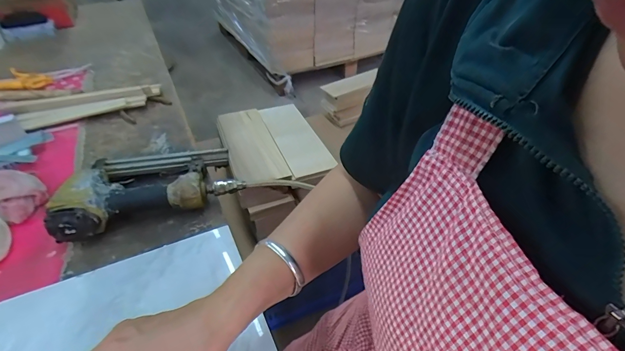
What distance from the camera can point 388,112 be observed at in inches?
10.11

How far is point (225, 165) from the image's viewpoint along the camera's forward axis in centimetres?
57.4

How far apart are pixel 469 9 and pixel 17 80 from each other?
37.85 inches

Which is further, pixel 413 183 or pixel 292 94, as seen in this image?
pixel 292 94

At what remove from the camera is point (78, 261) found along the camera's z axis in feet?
1.47

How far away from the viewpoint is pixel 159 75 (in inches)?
32.62

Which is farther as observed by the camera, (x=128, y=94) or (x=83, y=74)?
(x=83, y=74)

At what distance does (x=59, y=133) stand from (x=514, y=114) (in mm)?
775

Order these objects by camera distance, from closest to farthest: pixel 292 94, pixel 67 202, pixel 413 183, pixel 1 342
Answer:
pixel 413 183, pixel 1 342, pixel 67 202, pixel 292 94

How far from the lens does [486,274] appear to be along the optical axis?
145 millimetres

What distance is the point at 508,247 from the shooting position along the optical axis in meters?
0.14

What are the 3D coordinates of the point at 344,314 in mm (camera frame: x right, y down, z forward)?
(45, 196, 472)

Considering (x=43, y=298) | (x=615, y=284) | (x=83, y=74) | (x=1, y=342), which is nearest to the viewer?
(x=615, y=284)

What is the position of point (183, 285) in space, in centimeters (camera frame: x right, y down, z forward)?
(-16.0, 13.7, 41.5)

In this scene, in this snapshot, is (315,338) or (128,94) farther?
(128,94)

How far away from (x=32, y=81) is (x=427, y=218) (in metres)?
0.93

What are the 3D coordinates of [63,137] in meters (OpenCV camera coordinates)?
(-0.487, -0.075, 0.654)

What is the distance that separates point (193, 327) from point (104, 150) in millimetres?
502

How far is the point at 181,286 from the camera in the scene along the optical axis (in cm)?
41.4

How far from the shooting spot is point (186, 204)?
0.49 metres

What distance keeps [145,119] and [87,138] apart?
0.365 ft

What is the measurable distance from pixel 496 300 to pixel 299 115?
75.1 cm

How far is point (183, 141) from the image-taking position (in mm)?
640
